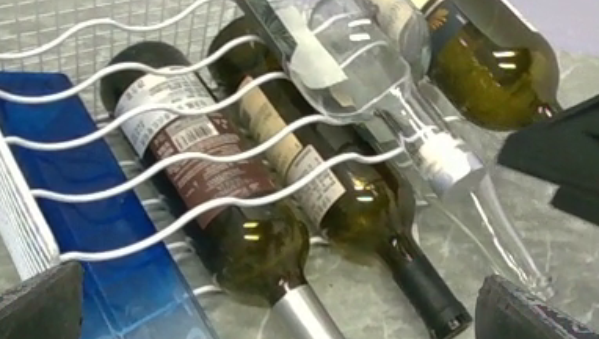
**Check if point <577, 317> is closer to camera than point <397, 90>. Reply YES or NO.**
NO.

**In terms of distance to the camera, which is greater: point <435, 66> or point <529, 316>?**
It's point <435, 66>.

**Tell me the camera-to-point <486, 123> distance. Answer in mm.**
461 mm, roughly.

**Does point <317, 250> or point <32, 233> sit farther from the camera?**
Looks like point <317, 250>.

